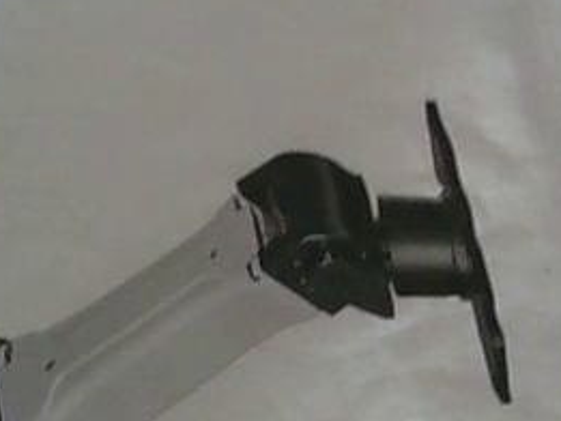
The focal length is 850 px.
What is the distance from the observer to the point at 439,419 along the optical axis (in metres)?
0.289

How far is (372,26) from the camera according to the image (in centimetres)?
32.7

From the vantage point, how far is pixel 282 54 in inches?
11.92

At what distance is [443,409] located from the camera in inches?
11.47

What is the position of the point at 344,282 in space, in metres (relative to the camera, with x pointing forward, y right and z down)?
(0.284, 0.022, 0.024)

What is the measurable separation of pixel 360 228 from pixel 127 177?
0.271 feet

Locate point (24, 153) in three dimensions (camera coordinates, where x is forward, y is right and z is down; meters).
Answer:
(0.249, -0.073, -0.016)

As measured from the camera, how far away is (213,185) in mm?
275

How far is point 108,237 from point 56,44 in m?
0.062

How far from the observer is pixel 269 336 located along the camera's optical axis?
268mm

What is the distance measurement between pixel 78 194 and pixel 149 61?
5.2 centimetres

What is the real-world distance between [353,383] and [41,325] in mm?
102

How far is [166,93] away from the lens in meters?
0.276

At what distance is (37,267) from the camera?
0.242 meters

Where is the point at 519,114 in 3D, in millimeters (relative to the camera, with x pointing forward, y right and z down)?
(353, 101, -40)

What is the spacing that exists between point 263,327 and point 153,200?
5.2 centimetres

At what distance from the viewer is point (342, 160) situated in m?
0.302
